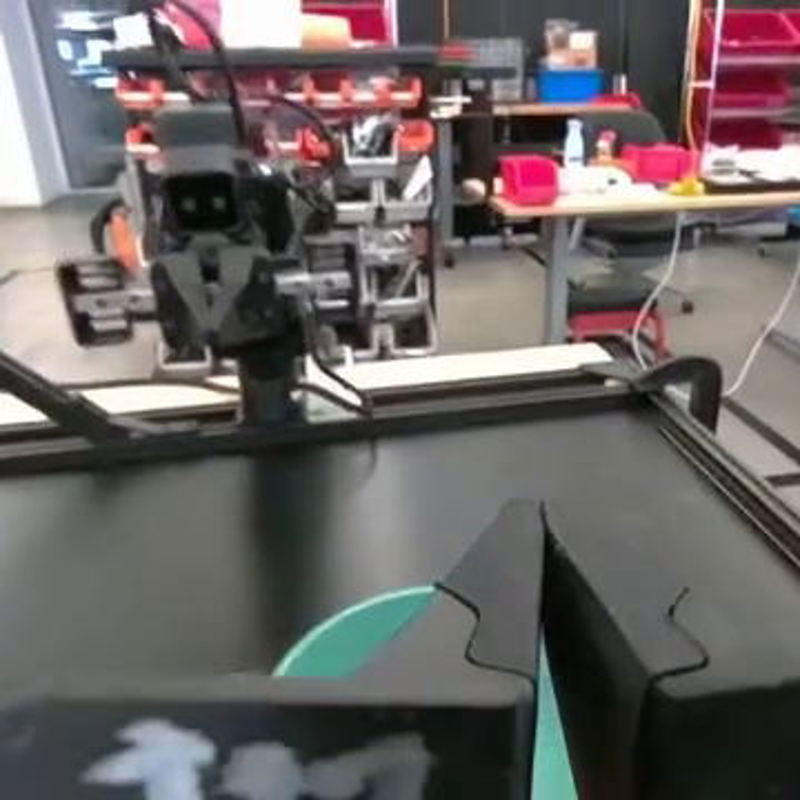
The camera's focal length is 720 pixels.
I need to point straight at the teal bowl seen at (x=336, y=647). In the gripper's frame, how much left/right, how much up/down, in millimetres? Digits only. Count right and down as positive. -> [-72, 174]
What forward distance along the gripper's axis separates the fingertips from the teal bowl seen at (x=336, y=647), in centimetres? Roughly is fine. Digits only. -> 18
